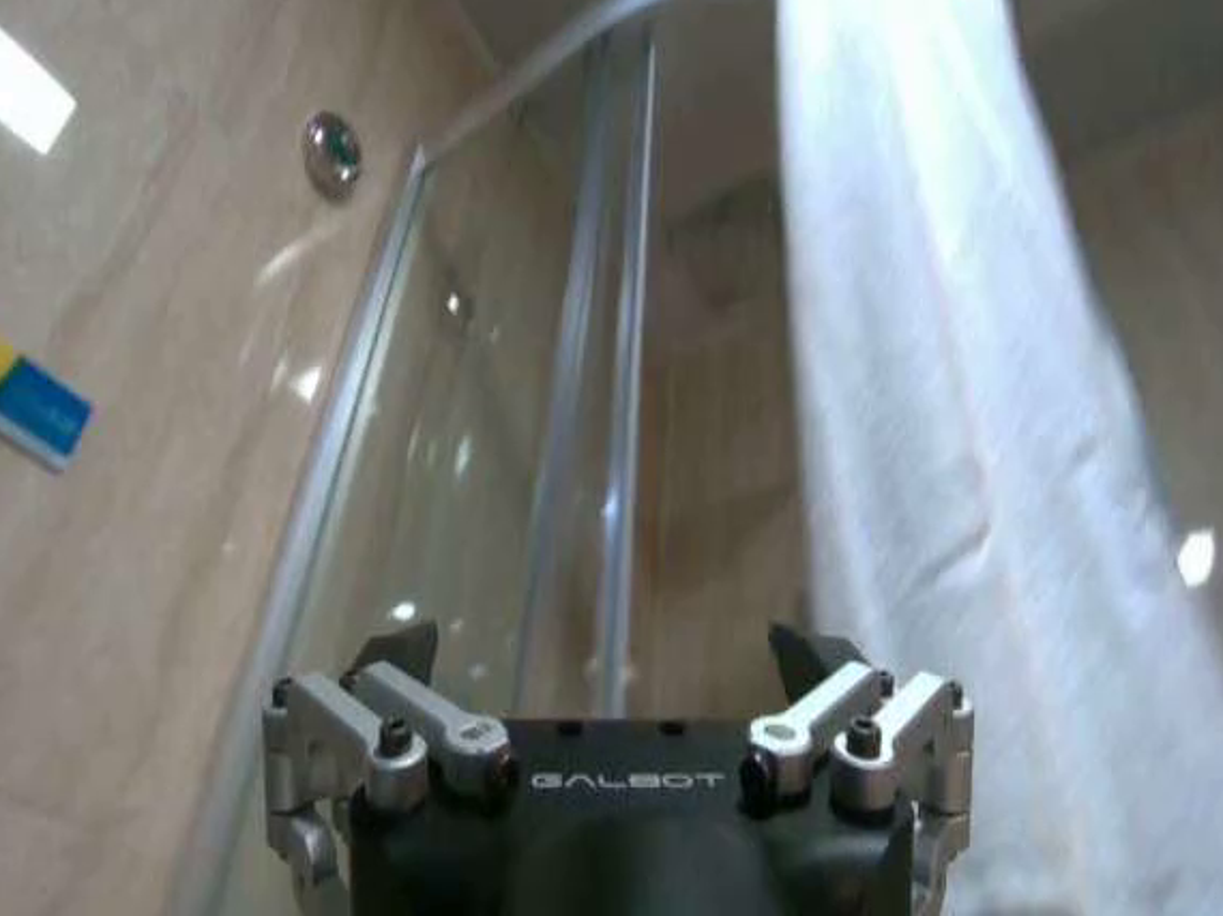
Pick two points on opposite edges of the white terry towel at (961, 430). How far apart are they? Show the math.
True span ~ 23.7 cm
Opposite edges: (805, 481), (1126, 377)
Span in the image = sqrt((1126 - 805)**2 + (481 - 377)**2) = 337 px
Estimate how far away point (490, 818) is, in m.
0.115
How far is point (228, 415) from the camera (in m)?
0.807
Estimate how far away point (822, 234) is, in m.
0.583
